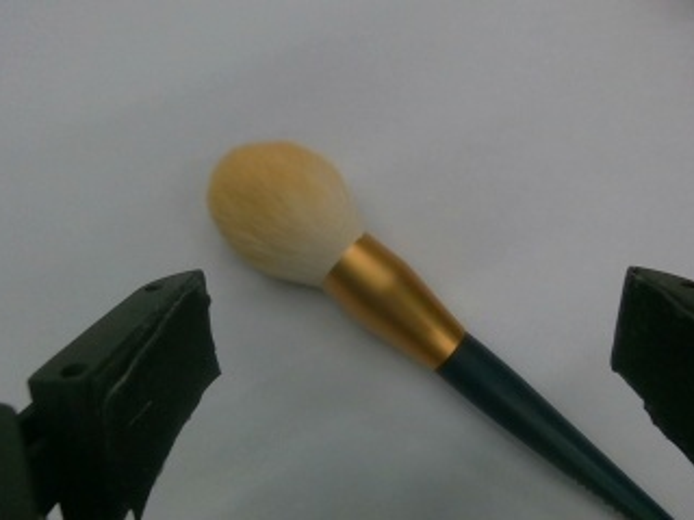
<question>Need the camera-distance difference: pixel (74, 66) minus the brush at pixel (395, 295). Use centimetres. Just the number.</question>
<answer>5.2</answer>
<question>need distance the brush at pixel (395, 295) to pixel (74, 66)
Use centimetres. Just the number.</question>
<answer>16.5</answer>
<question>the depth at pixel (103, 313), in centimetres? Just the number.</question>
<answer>16.6</answer>
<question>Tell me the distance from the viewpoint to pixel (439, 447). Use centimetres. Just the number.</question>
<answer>15.5</answer>
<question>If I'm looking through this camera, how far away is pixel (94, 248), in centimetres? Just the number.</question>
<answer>17.3</answer>
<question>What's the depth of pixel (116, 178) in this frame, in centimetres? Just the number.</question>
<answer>18.2</answer>
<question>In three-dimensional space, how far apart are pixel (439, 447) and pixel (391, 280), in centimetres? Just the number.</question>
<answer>6.0</answer>
